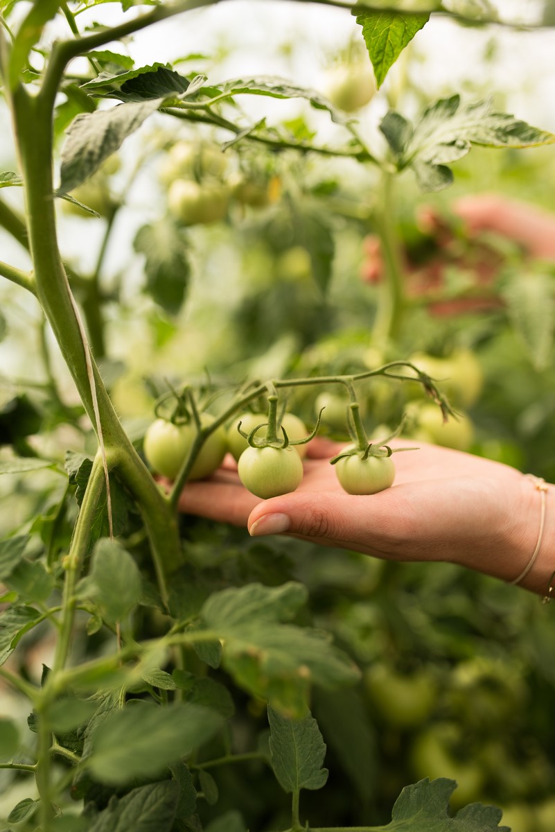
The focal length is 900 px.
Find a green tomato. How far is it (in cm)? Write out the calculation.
Position in the image: (262, 419)
Edges: (226, 433), (307, 430)
Apparent span = sqrt((307 - 226)^2 + (433 - 430)^2) = 81 px
Real span: about 3.8 cm
Distance from the camera = focal length * real span / apparent span = 900 * 3.8 / 81 = 42.2 cm
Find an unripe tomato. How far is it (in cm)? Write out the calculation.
Position in the image: (179, 445)
Edges: (143, 445), (226, 450)
Apparent span = sqrt((226 - 143)^2 + (450 - 445)^2) = 83 px
Real span: about 4.0 cm
Distance from the camera = focal length * real span / apparent span = 900 * 4.0 / 83 = 43.4 cm
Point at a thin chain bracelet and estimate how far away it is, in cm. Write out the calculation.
Position in the image: (536, 552)
Edges: (539, 477), (542, 603)
Apparent span = sqrt((542 - 539)^2 + (603 - 477)^2) = 126 px
Real span: about 6.7 cm
Distance from the camera = focal length * real span / apparent span = 900 * 6.7 / 126 = 47.9 cm
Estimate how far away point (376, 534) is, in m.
0.39
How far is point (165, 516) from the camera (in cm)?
40.4
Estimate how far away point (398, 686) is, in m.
0.66
